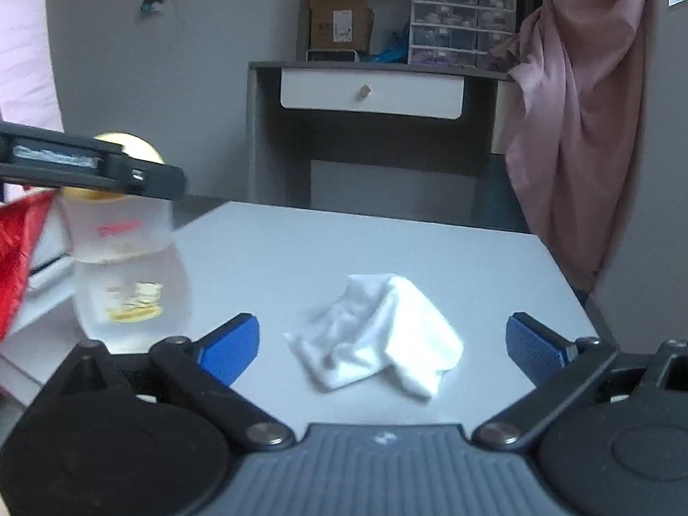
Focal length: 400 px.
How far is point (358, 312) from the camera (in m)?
0.245
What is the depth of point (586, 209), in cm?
103.3
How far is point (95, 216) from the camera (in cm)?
17.8
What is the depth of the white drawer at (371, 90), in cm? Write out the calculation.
Real size ≈ 13.1 cm
Opposite edges: (370, 112), (373, 70)
Size in the image = √((373 − 370)² + (112 − 70)²) = 42 px
Distance = focal length × real size / size in the image = 400 × 13.1 / 42 = 124.8 cm
